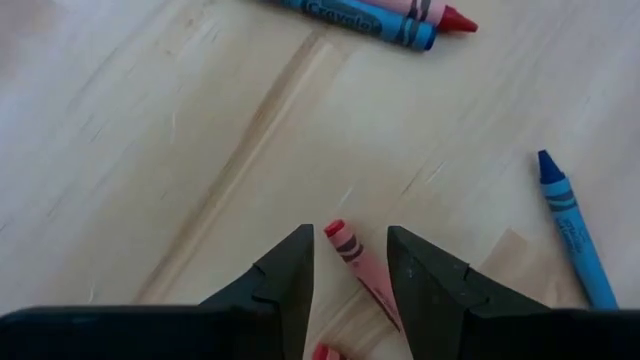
- Shifting my gaze from the red crayon at (370, 270) to the blue crayon at (554, 181) in this shot, do my eyes move right or left?
= right
- To slide the blue crayon at (554, 181) horizontally in the image until it touches the red crayon at (370, 270), which way does the blue crayon at (554, 181) move, right or left?
= left
- If the photo is revealed on screen with a downward wipe, which of the blue crayon at (554, 181) or the red crayon at (370, 270) shows up first?
= the blue crayon
